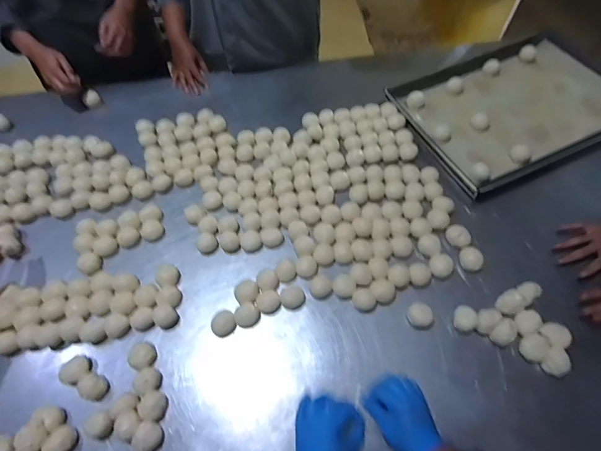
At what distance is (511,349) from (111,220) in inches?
32.90

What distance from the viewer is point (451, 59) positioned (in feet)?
3.582

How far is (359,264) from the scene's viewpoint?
0.709 metres

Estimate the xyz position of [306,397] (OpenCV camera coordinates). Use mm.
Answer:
(10, 286, 597)

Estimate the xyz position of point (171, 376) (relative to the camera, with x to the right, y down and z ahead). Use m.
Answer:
(-0.227, 0.266, 0.630)

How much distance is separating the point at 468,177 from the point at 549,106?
1.199 feet

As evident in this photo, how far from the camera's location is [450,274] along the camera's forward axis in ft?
2.317

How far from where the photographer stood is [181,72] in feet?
3.362

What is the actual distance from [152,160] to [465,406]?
32.63 inches

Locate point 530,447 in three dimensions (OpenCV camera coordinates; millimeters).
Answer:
(356, 343, 554)

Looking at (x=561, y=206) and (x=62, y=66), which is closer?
(x=561, y=206)

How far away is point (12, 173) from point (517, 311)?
1133mm

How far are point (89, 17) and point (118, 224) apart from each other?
56.8 centimetres

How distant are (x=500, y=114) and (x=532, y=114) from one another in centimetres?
8.0

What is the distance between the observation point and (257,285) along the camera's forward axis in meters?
0.707

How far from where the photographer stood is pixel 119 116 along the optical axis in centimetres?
96.3

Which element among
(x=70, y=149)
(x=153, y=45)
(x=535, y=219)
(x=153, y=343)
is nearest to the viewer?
(x=153, y=343)

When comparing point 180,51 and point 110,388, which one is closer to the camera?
point 110,388

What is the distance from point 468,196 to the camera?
80.4 centimetres

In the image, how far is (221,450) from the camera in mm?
581

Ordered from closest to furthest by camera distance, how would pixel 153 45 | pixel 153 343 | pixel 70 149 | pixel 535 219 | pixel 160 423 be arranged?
pixel 160 423, pixel 153 343, pixel 535 219, pixel 70 149, pixel 153 45

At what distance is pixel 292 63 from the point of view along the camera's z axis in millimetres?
1057

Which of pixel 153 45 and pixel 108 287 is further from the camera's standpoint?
pixel 153 45
